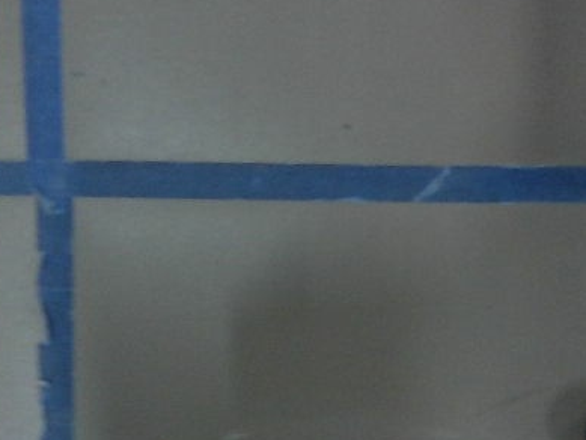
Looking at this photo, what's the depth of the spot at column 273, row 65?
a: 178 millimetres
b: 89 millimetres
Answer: a
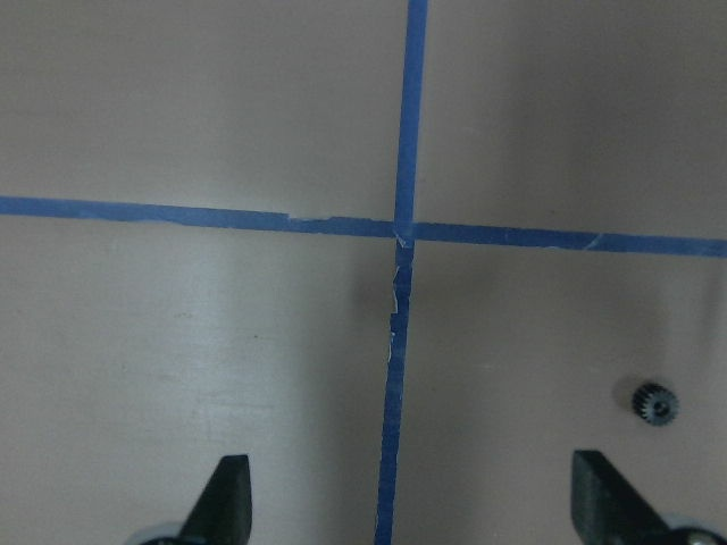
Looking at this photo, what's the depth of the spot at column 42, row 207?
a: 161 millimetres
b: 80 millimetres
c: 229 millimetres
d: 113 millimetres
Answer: c
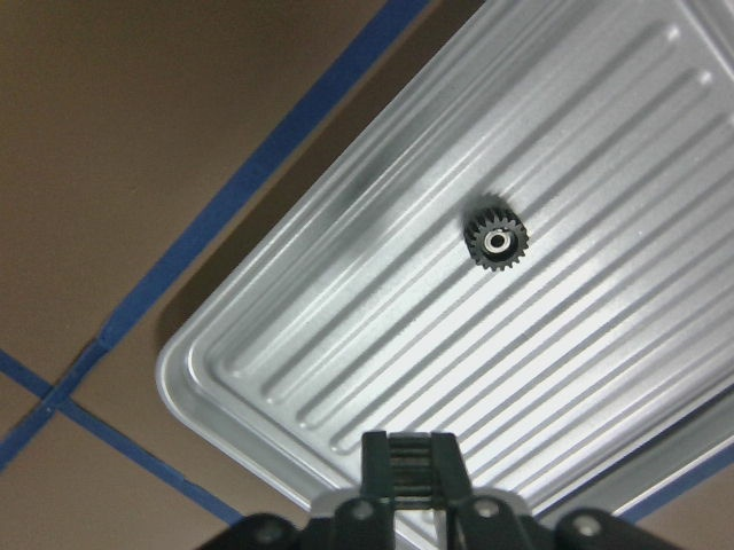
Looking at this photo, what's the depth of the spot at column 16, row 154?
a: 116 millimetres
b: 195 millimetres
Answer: b
